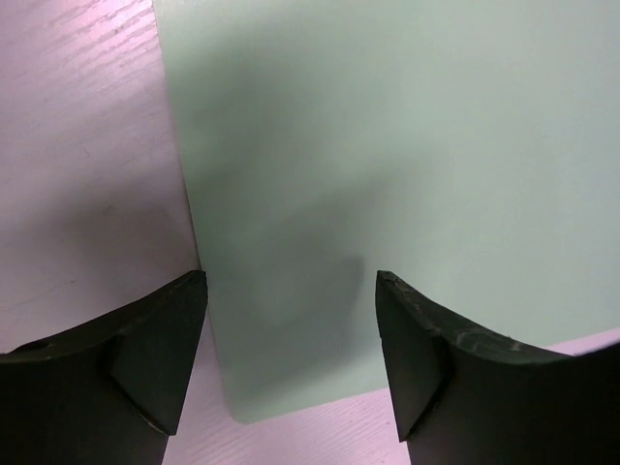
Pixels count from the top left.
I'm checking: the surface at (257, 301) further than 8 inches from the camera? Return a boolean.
False

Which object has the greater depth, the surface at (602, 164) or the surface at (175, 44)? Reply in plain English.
The surface at (602, 164), I'd say.

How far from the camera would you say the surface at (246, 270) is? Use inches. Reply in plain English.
6.1 inches, roughly.

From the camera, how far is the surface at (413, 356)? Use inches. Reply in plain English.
I'd say 3.8 inches.

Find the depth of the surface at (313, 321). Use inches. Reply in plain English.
I'd estimate 6.9 inches.

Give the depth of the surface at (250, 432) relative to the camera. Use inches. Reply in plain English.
Looks like 7.5 inches.

